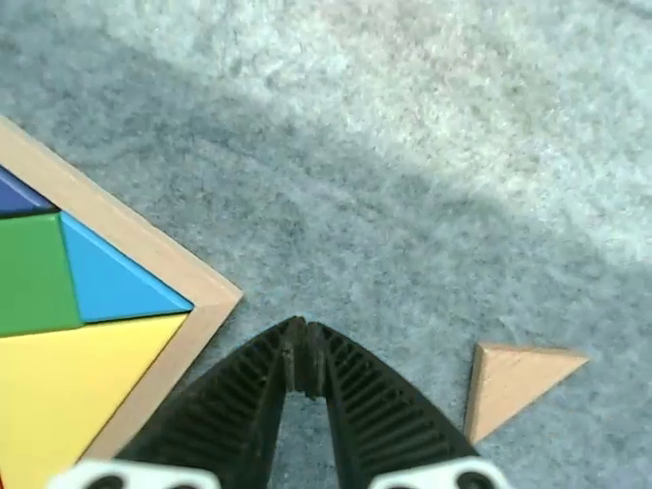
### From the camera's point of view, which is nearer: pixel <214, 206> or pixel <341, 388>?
pixel <341, 388>

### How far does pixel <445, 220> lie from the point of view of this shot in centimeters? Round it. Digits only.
15

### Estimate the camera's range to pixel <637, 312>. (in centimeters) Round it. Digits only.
15

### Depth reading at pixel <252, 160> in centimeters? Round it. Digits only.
14

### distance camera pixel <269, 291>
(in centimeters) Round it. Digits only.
15

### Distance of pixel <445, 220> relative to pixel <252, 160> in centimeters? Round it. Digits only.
6

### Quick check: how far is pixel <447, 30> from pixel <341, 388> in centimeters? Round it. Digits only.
11

